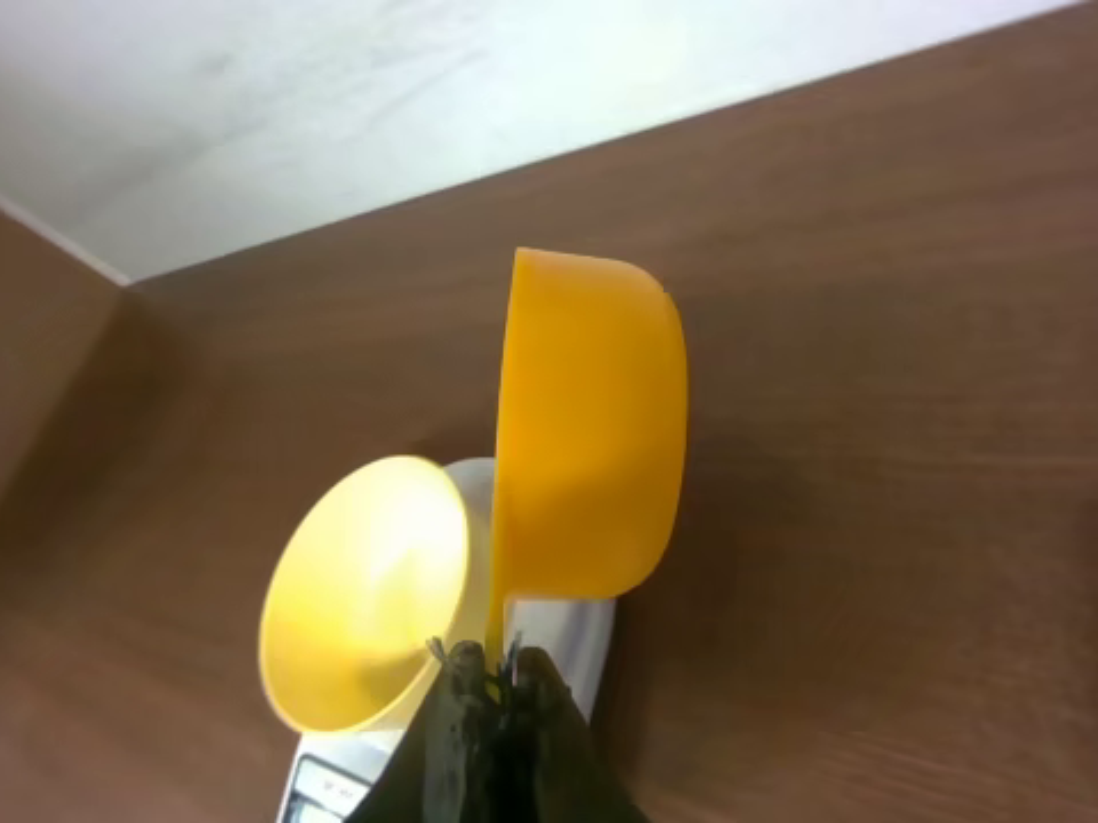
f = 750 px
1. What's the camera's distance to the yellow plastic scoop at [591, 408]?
0.110 m
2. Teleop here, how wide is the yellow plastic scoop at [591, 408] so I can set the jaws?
0.028 m
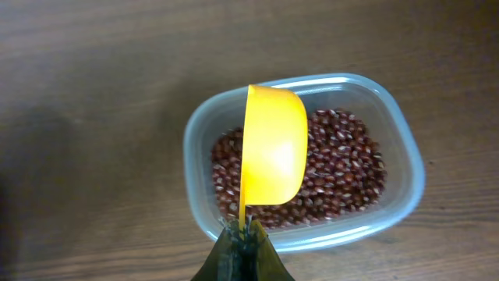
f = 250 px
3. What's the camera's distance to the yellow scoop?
0.109 m
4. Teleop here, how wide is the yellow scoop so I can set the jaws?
0.029 m
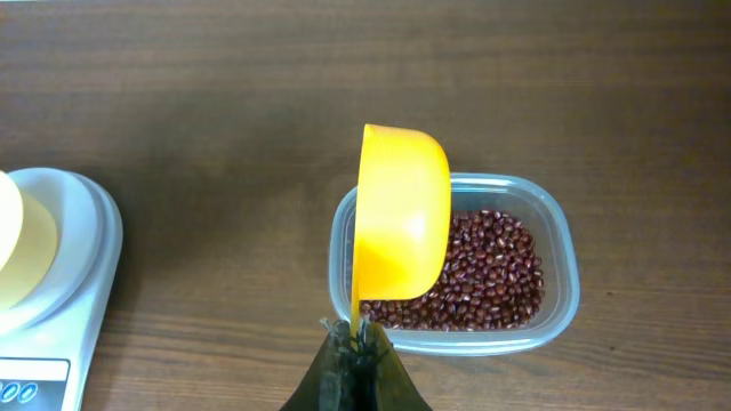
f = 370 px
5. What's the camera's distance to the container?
0.269 m
